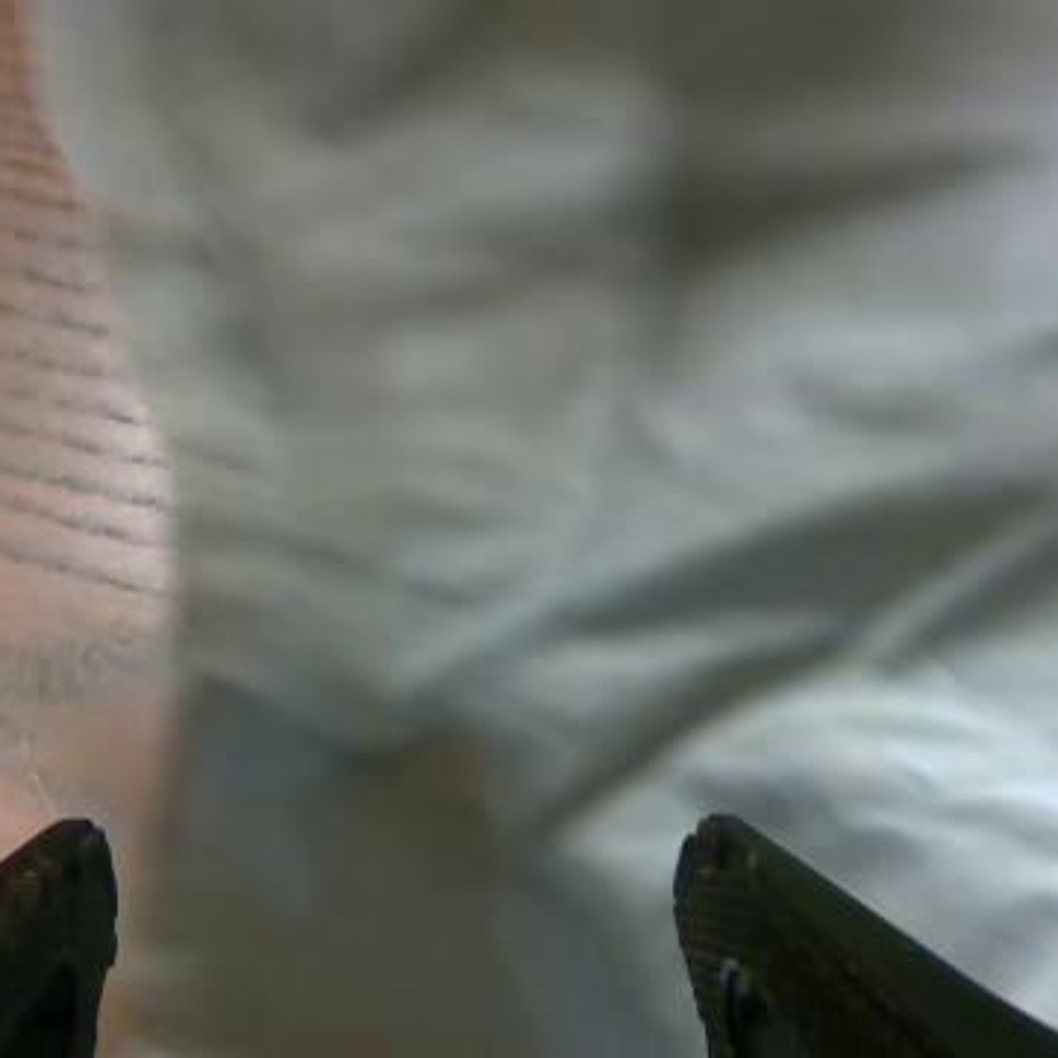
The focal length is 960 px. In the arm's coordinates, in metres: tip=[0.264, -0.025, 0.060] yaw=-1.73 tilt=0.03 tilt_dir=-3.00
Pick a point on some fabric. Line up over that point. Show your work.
Fabric: pixel (727, 336)
Spot straight below the gripper: (391, 530)
Error right in the picture ≈ 0.050 m
Error up in the picture ≈ 0.034 m
Picture right, in the arm's axes = (cos(yaw), sin(yaw)) = (cos(-1.73), sin(-1.73)) = (-0.159, -0.987)
Picture up, in the arm's axes = (-sin(yaw), cos(yaw)) = (0.987, -0.159)
Move = error right * picture right + error up * picture up = 0.050 * (-0.159, -0.987) + 0.034 * (0.987, -0.159) = (0.026, -0.055) m
New position = tip + move = (0.264, -0.025) + (0.026, -0.055) = (0.290, -0.080) m
Length of the move = sqrt(0.026^2 + (-0.055)^2) = 0.061 m
Lined up before moving (within 0.02 m)? 0.061 >= 0.02, so no
